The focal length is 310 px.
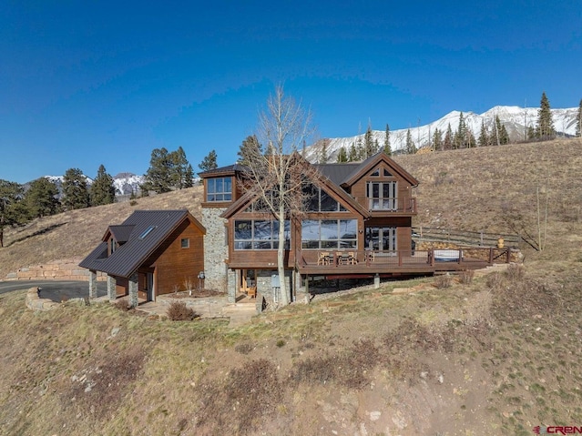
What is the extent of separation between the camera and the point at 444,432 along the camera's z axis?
927 centimetres

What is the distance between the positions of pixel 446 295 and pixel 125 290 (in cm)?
2149

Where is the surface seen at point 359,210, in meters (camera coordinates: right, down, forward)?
(4.08, -0.43, 18.62)

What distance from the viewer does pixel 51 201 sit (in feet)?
196

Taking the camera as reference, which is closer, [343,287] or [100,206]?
[343,287]

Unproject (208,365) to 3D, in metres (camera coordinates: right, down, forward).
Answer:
(-3.28, 5.84, 12.36)

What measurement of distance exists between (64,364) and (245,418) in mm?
10688

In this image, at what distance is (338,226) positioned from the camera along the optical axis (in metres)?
18.7

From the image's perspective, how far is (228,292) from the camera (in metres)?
19.9

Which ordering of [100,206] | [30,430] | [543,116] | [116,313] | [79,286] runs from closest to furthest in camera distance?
1. [30,430]
2. [116,313]
3. [79,286]
4. [100,206]
5. [543,116]

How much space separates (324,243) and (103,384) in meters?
12.6

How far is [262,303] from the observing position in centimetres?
1811

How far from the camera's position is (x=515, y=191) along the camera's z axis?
121 ft

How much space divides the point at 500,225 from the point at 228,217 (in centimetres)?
2636

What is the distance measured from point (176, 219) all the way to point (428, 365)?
58.8 feet

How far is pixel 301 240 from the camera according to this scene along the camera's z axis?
1870 centimetres

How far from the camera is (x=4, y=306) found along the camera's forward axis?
22608 mm

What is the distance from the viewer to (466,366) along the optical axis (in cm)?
1094

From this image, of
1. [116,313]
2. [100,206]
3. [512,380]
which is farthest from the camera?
[100,206]

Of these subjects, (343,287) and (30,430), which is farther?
(343,287)

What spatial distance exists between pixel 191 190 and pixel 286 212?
42.5 meters

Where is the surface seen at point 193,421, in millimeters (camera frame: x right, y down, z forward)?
(-3301, 6910, 10567)
